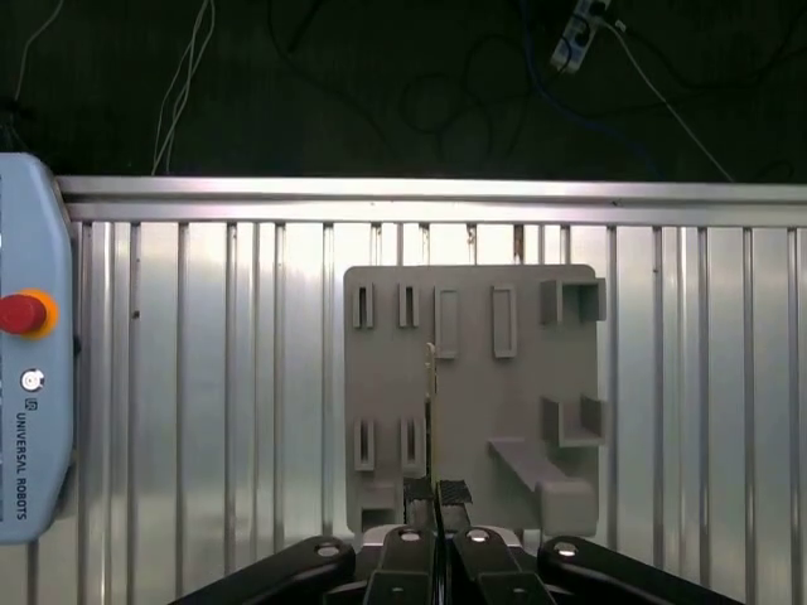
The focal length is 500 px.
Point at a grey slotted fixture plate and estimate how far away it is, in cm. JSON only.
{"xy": [520, 421], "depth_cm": 40.8}
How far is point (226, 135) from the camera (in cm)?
123.3
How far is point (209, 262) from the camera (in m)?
0.411
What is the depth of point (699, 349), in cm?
42.2
